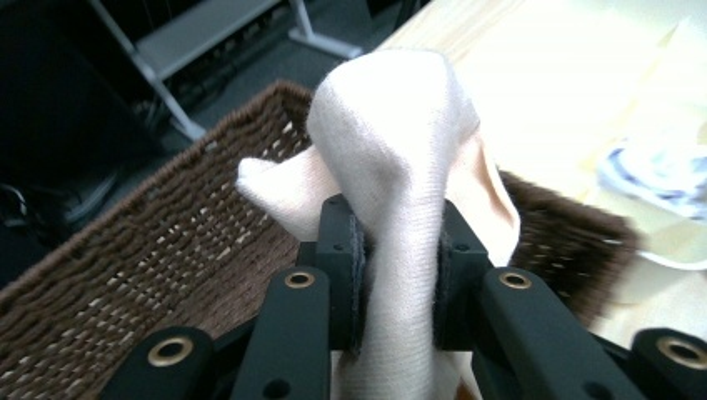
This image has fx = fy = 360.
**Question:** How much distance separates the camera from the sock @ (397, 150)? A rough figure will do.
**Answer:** Roughly 3in

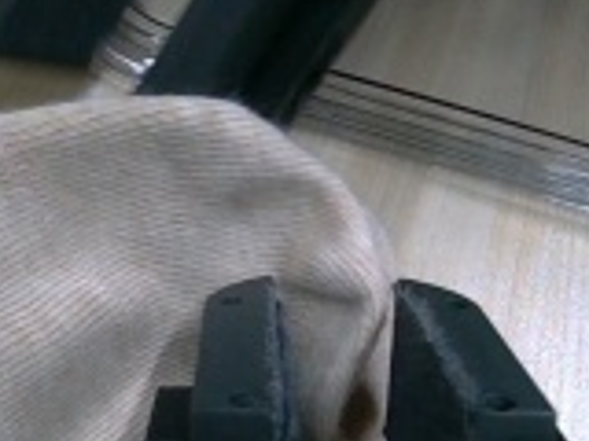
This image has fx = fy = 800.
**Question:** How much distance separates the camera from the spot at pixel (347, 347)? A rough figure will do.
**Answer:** Roughly 4in

